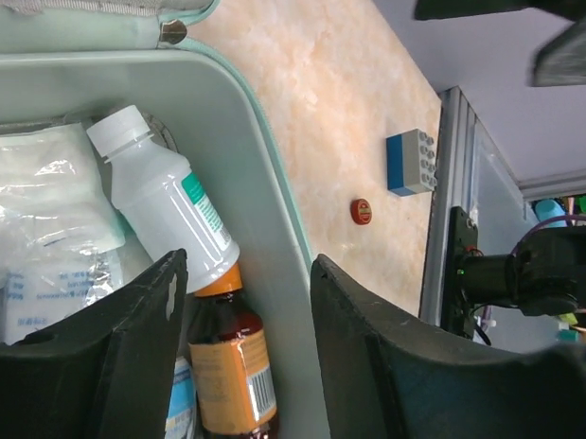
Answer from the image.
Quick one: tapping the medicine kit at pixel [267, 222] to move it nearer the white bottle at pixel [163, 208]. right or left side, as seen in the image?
right
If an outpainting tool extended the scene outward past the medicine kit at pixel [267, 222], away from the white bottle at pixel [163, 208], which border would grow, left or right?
right
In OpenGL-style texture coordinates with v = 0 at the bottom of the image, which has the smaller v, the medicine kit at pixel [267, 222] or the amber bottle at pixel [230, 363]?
the amber bottle
